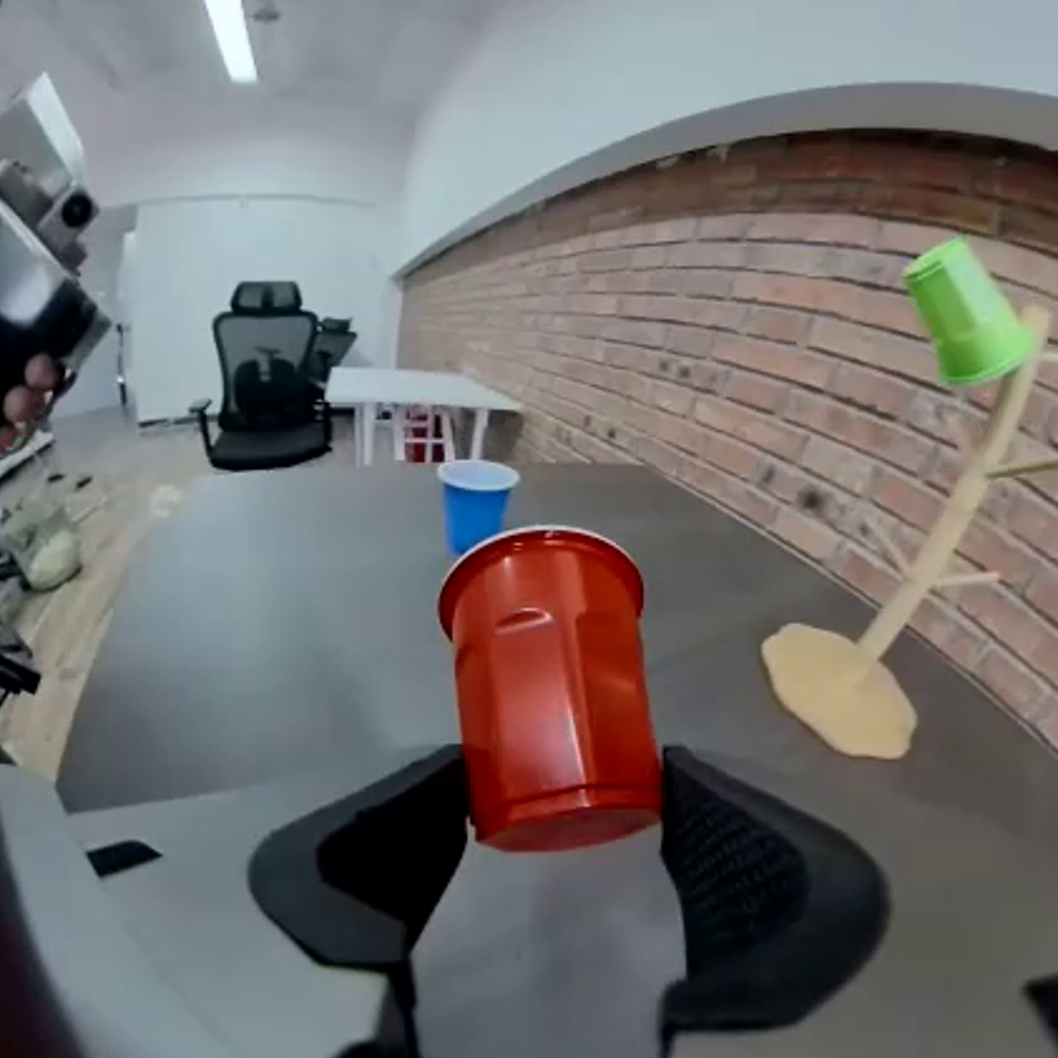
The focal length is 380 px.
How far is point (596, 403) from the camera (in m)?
0.938
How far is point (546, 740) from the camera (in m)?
0.080
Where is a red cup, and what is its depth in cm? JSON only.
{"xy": [551, 672], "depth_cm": 8.7}
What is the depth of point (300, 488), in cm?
43.1
